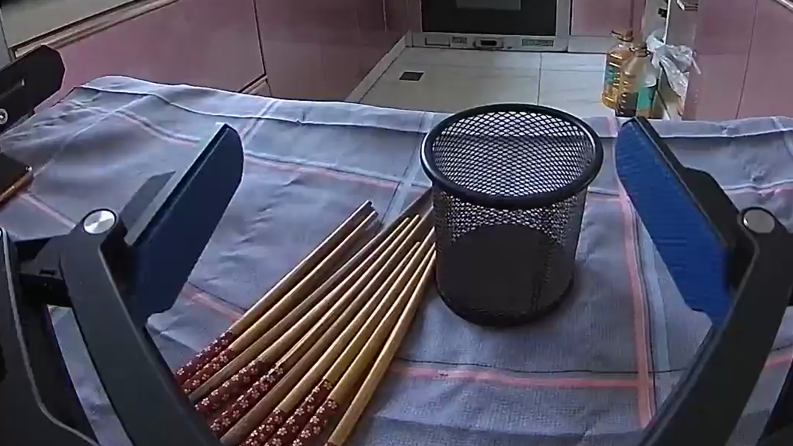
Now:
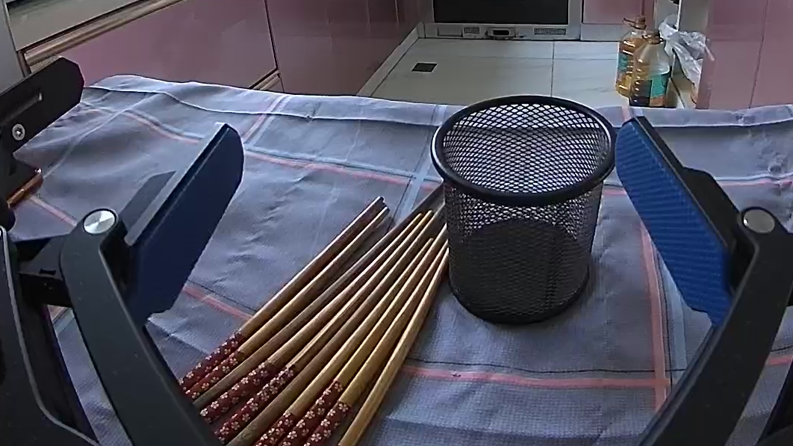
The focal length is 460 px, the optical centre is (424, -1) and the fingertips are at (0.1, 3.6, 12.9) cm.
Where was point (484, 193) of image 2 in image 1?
[472, 197]
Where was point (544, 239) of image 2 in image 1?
[529, 243]
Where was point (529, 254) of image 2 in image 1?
[514, 257]
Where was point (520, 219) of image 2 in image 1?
[506, 223]
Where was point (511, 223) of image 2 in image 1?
[497, 227]
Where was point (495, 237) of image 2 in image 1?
[482, 240]
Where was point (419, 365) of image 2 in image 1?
[406, 365]
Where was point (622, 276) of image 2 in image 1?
[606, 280]
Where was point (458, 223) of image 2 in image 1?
[446, 225]
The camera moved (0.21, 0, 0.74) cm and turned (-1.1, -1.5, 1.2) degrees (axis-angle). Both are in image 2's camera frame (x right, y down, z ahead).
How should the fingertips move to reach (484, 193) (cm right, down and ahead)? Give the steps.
In image 1: (472, 197)
Lens distortion: small
With the camera's turn undone = (472, 197) rotated by (1.1, 1.5, -1.2) degrees = (488, 186)
Disparity in y = 186 − 193 = -7 px, too small to triangulate
Depth ≈ 17.5 cm
Right of the camera ≈ 2.4 cm
Down from the camera ≈ 7.9 cm
Offset = (right, down, depth) − fingertips = (2.4, 7.9, 17.5) − (0.1, 3.6, 12.9) = (2.3, 4.3, 4.6) cm
Between the fingers? no
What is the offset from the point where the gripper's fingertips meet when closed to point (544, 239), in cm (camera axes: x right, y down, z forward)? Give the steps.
In image 1: (529, 243)
Lens distortion: too large to triangulate
Depth ≈ 17.9 cm
Right of the camera ≈ 5.3 cm
Down from the camera ≈ 10.6 cm
Offset = (right, down, depth) − fingertips = (5.3, 10.6, 17.9) − (0.1, 3.6, 12.9) = (5.2, 7.0, 5.0) cm
Between the fingers? no
